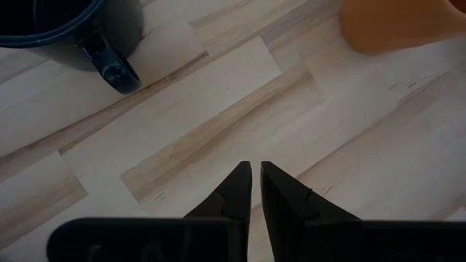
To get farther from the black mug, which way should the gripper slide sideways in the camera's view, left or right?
right
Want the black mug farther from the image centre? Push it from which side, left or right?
right
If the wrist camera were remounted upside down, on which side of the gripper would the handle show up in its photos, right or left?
right
